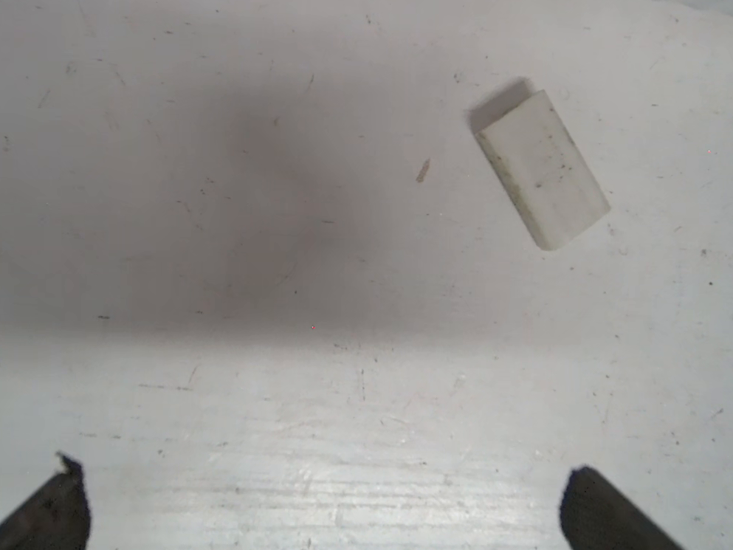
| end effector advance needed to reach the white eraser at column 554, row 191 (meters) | 0.084 |
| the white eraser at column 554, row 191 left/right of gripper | right |
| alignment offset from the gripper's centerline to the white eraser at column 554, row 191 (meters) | 0.076 to the right; 0.021 up |
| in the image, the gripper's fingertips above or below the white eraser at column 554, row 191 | below |
